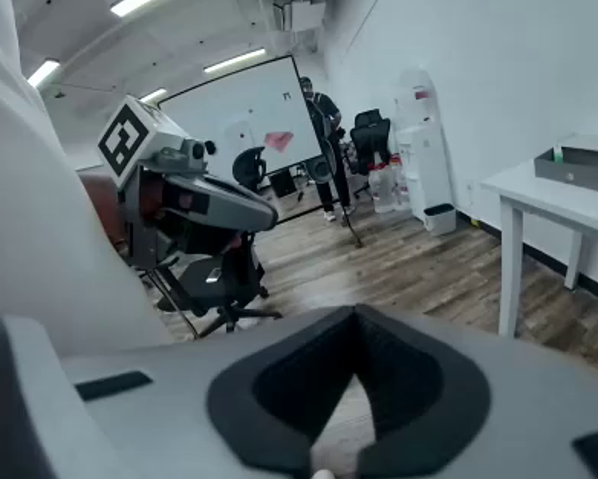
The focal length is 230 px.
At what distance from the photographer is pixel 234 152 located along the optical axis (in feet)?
5.823

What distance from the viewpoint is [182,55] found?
3.363 m

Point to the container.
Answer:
[588,164]

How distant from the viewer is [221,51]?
3436mm

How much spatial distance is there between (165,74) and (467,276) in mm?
5459

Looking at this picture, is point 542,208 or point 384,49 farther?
point 384,49

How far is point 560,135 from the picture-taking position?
1.684 feet

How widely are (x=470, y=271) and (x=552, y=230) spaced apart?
0.533 meters

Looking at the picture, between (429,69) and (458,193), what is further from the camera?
(458,193)

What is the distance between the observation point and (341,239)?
7.151 ft

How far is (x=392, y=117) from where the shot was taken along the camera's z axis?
215.6 cm

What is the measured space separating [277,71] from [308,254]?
1.595m

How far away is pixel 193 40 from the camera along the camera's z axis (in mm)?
3044

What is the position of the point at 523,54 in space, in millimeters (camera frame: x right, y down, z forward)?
(956, -797, 494)

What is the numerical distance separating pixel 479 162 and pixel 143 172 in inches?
65.54

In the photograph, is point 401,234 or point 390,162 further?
point 390,162

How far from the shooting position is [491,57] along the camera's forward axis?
2.212ft

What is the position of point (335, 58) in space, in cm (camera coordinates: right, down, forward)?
(49.7, -313.2, 326.0)
